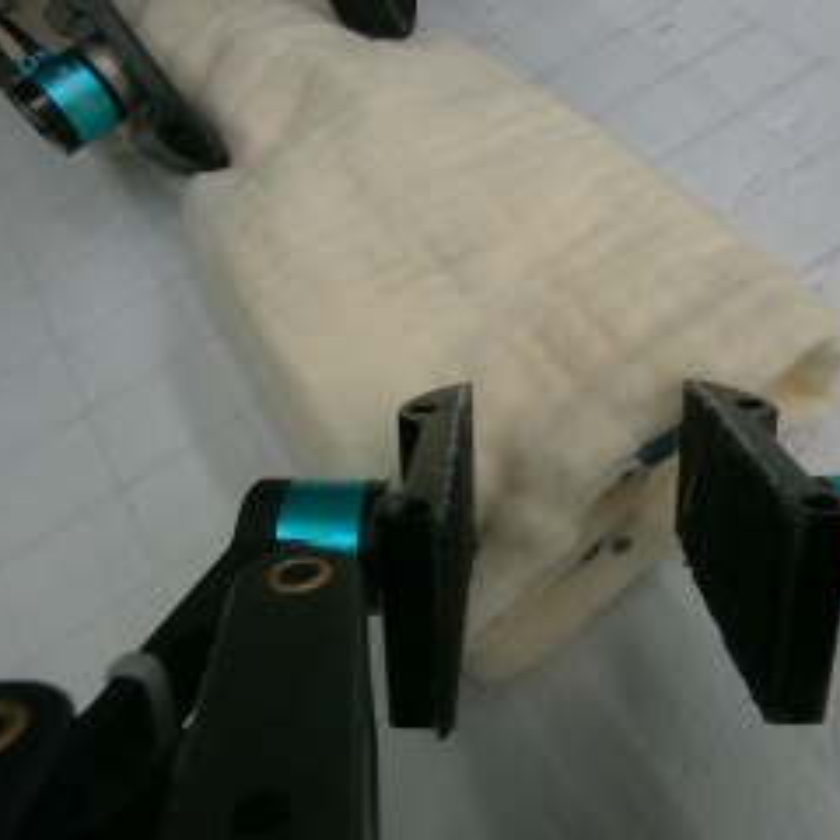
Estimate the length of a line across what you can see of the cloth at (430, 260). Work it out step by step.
Actual size ≈ 7.4 cm
Endpoints: (262, 387), (598, 134)
Size in the image = √((598 − 262)² + (387 − 134)²) = 421 px
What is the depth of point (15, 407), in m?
0.144
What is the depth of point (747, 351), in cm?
10.4
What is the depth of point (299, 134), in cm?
14.1
